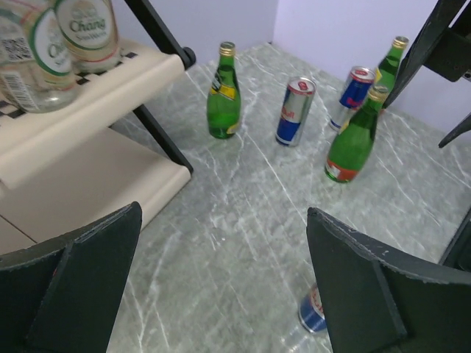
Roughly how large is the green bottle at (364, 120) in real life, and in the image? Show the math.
Real span ≈ 18.4 cm
Opposite edges: (335, 180), (382, 85)
Span in pixels = √((382 - 335)² + (180 - 85)²) = 106 px
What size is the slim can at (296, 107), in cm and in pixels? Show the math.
Real span ≈ 13.5 cm
Opposite edges: (286, 145), (304, 78)
Span in pixels = √((304 - 286)² + (145 - 78)²) = 69 px
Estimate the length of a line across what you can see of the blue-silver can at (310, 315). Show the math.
Real span ≈ 4.8 cm
Opposite edges: (306, 295), (315, 333)
Span in pixels = √((315 - 306)² + (333 - 295)²) = 39 px
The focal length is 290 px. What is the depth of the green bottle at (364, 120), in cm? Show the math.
Depth = focal length · real span / span in pixels = 290 · 18.4 / 106 = 50.3 cm
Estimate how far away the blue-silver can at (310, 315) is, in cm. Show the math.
Depth = focal length · real span / span in pixels = 290 · 4.8 / 39 = 35.7 cm
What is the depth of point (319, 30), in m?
0.824
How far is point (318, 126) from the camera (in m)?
0.657
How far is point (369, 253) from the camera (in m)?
0.086
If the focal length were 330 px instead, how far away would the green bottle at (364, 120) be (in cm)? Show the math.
Depth = focal length · real span / span in pixels = 330 · 18.4 / 106 = 57.3 cm
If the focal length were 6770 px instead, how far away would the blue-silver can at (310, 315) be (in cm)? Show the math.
Depth = focal length · real span / span in pixels = 6770 · 4.8 / 39 = 833.2 cm
